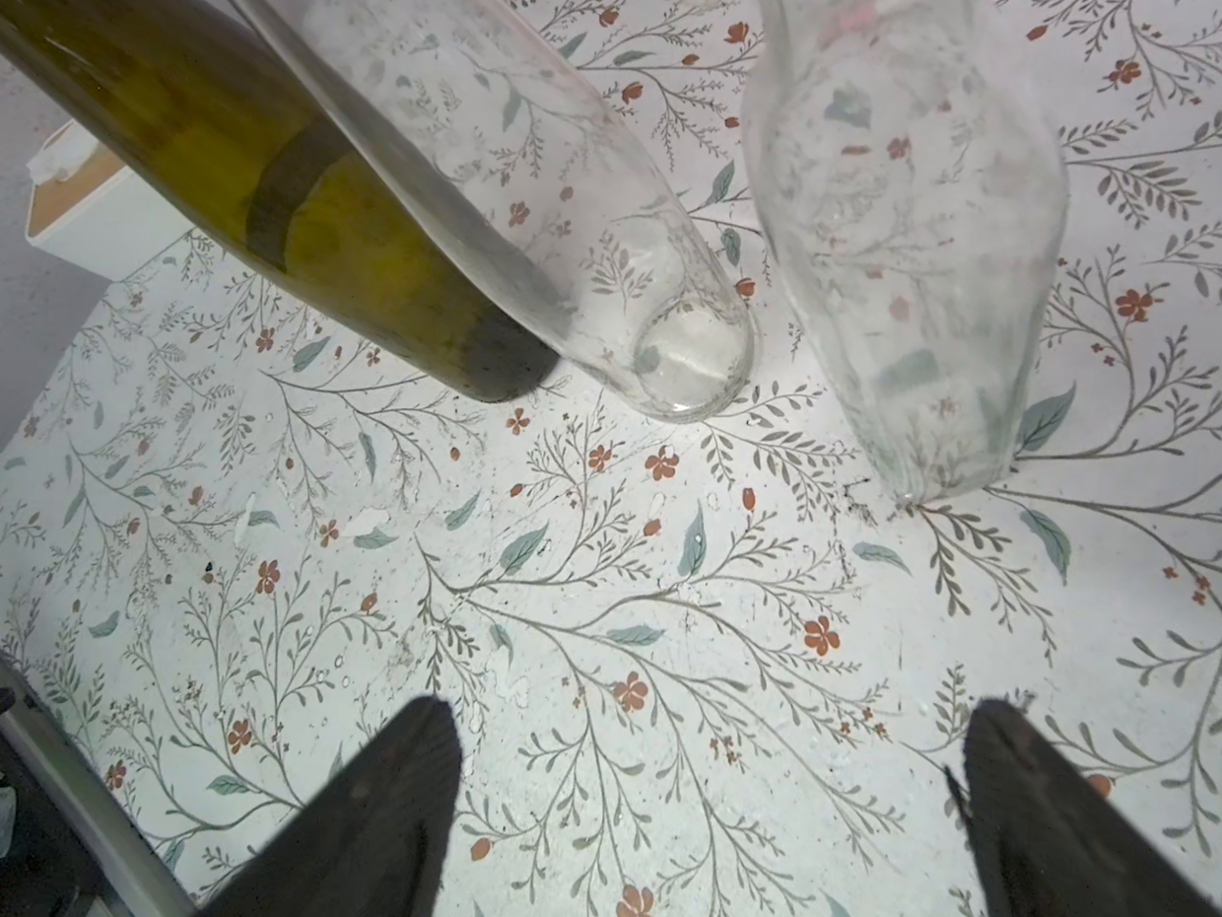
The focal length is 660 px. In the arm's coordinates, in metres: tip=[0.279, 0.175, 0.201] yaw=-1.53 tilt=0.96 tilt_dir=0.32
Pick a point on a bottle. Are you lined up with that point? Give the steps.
Bottle: at (142, 62)
Going straight down, the gripper lands at: (891, 720)
Offset right in the image ~ -0.177 m
Offset up in the image ~ 0.166 m
Image right, in the arm's axes = (cos(yaw), sin(yaw)) = (cos(-1.53), sin(-1.53)) = (0.041, -0.999)
Image up, in the arm's axes = (-sin(yaw), cos(yaw)) = (0.999, 0.041)
Move = offset right * image right + offset up * image up = -0.177 * (0.041, -0.999) + 0.166 * (0.999, 0.041) = (0.159, 0.184) m
New position = tip + move = (0.279, 0.175) + (0.159, 0.184) = (0.438, 0.359) m
Length of the move = sqrt(0.159**2 + 0.184**2) = 0.243 m
Lined up (within 0.02 m)? 0.243 >= 0.02, so no
